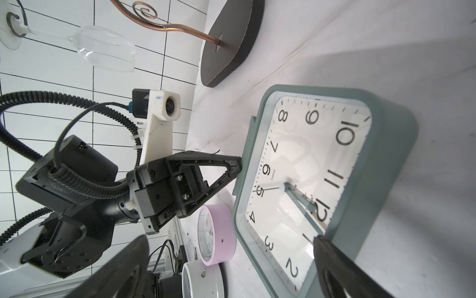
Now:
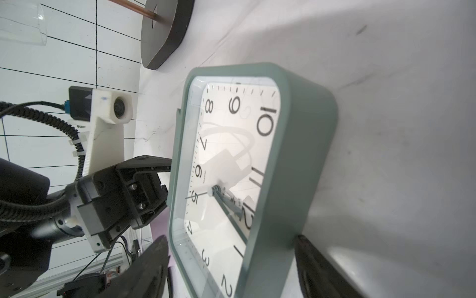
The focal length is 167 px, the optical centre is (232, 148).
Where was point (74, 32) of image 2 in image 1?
[148, 62]
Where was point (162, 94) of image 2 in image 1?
[220, 107]
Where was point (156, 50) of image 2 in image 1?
[220, 69]
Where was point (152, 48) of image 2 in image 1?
[215, 68]
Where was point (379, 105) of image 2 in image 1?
out of view
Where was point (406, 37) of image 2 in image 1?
out of view
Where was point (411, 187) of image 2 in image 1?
out of view
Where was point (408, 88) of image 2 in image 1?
out of view
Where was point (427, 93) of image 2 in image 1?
out of view
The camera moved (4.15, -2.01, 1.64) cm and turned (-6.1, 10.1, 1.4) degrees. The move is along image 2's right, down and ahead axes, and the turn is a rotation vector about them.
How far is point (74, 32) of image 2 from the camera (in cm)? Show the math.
Match in image 1: (148, 62)
Lens distortion: small, but non-square pixels can throw off triangulation
Depth ~ 39.1 cm
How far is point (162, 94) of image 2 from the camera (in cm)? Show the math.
Match in image 1: (220, 107)
Lens distortion: small
Without the rotation = (220, 107) rotated by (6.1, -10.1, -1.4) degrees = (187, 87)
Disparity in x = 187 - 162 = 25 px
Pixels from centre = 187 - 232 = -45 px
Depth = (focal length * move right - pixels from centre * move ahead) / disparity = (167 * 4.15 - (-45) * 1.64) / 25 = (693.05 - (-73.8)) / 25 = 766.85 / 25 = 30.7 cm
